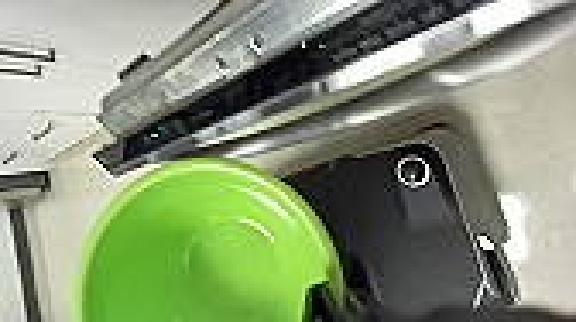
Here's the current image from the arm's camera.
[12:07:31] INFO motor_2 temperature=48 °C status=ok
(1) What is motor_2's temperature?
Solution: The log gives motor_2's temperature as 48 °C.
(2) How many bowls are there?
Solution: Just one.
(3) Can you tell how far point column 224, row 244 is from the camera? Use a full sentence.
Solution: Seen from the camera, point column 224, row 244 lies at a depth of 21.1 cm.
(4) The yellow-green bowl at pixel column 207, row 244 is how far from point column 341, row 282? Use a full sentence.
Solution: Point column 341, row 282 and the yellow-green bowl at pixel column 207, row 244 are 9.2 cm apart.
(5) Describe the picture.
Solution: A tilted, blurry view shows a bright green bowl beside a dark flat object on a pale surface, with a long metallic appliance and white drawers or cabinets behind.
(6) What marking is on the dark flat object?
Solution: It has a bright ring-shaped mark near one corner.
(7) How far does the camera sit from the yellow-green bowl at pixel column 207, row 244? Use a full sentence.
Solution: Seen from the camera, the yellow-green bowl at pixel column 207, row 244 lies at a depth of 21.3 cm.
